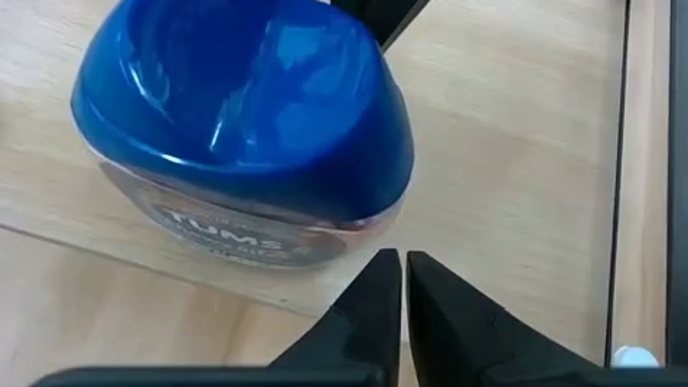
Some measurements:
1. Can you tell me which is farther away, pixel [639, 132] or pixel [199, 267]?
Of pixel [639, 132] and pixel [199, 267], the one sitting further away is pixel [639, 132].
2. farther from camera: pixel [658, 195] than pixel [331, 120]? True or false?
true
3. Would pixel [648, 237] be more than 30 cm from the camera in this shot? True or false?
false
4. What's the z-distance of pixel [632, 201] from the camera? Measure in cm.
As far as I can tell, pixel [632, 201] is 18.2 cm from the camera.
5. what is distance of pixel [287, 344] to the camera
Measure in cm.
Looking through the camera, pixel [287, 344] is about 28.6 cm away.
